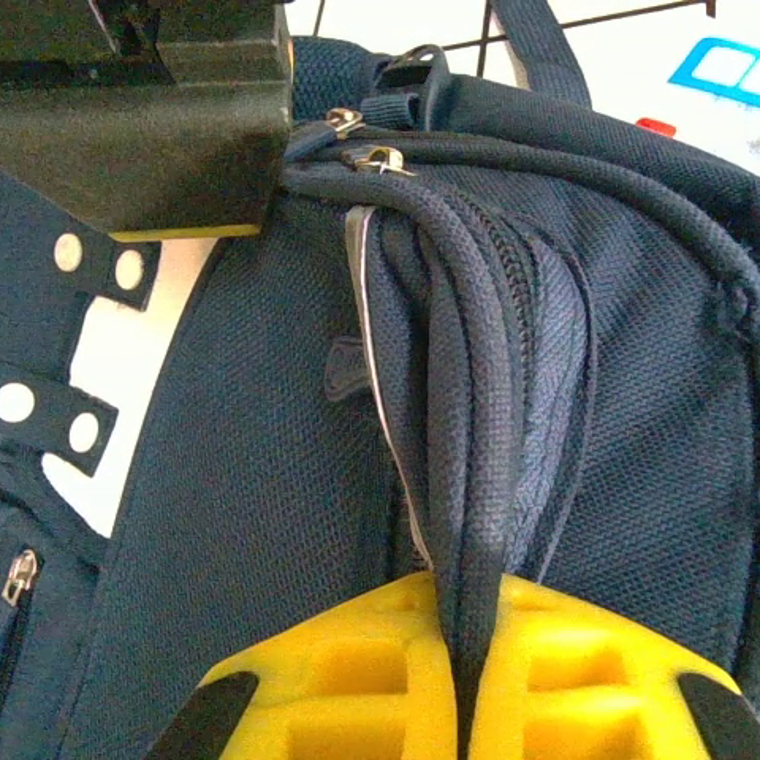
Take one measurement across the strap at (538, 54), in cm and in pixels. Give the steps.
True size ≈ 2.2 cm
Edges: (521, 63), (566, 41)
Size in pixels = √((566 - 521)² + (63 - 41)²) = 50 px
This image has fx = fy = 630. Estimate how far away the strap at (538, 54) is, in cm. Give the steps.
Distance = focal length · true size / size in pixels = 630 · 2.2 / 50 = 27.7 cm
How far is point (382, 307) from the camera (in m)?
0.110
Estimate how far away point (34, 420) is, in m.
0.226
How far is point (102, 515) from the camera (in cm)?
21.4
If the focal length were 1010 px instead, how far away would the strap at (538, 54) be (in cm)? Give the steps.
Distance = focal length · true size / size in pixels = 1010 · 2.2 / 50 = 44.4 cm
